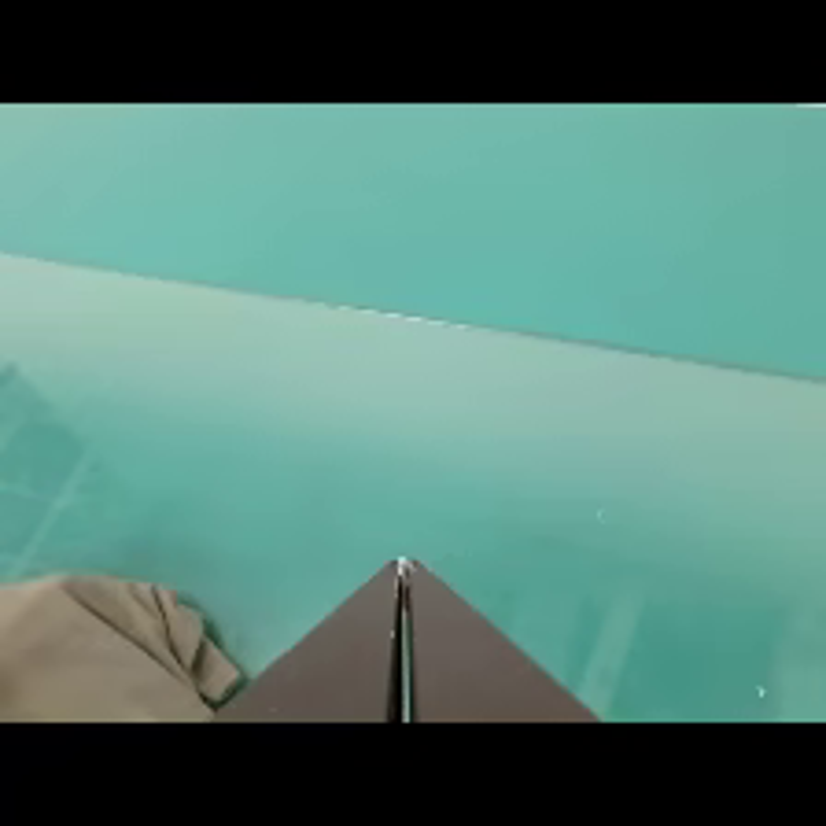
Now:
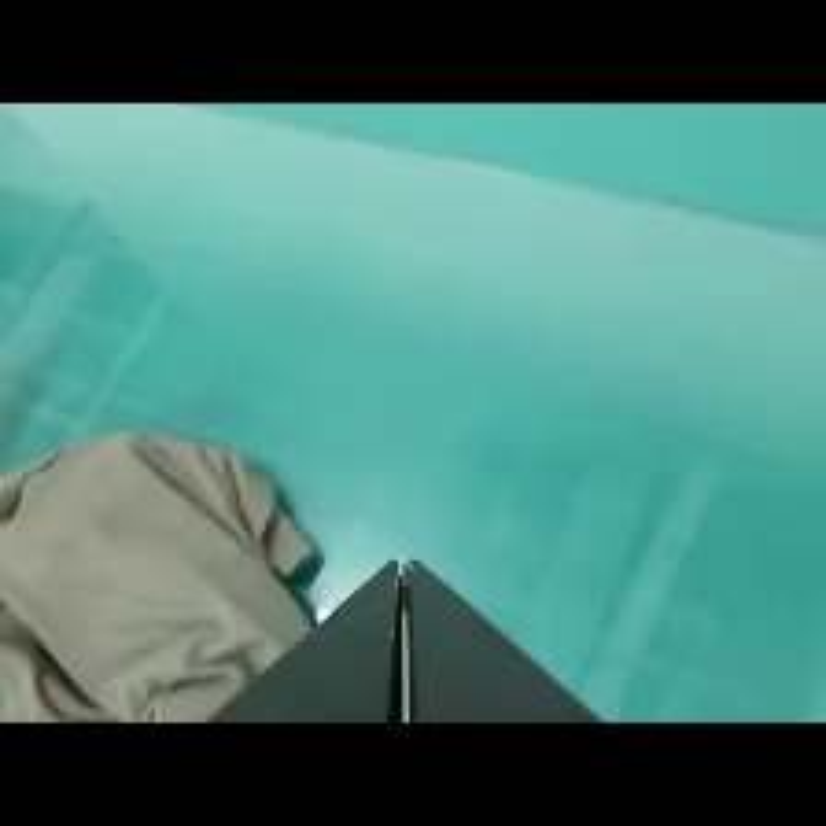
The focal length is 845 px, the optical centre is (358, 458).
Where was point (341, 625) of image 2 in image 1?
on the gripper
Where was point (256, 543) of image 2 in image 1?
[186, 671]
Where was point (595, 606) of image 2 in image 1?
hidden
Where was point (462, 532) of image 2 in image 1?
hidden
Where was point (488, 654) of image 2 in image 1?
on the gripper
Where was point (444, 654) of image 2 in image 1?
on the gripper
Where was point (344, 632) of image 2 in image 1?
on the gripper
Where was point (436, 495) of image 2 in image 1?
hidden
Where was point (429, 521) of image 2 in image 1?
hidden
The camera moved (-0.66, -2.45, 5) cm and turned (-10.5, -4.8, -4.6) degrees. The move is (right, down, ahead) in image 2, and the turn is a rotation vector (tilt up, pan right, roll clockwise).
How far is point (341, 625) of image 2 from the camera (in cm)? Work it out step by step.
In image 1: it moves with the camera, so can't triangulate
Estimated depth ≈ 13.4 cm
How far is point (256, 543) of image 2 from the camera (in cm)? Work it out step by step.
In image 1: (186, 671)
Lens distortion: small
With the camera's turn undone = (186, 671) rotated by (10.5, 4.8, 4.6) degrees = (253, 499)
Disparity in y = 499 - 543 = -44 px
Pixels from centre = 499 - 458 = 41 px
Depth = (focal length · move down - pixels from centre · move ahead) / disparity = (845 · (-2.45) - 41 · 5) / (-44) = (-2070.25 - 205) / (-44) = -2275.25 / (-44) = 51.7 cm
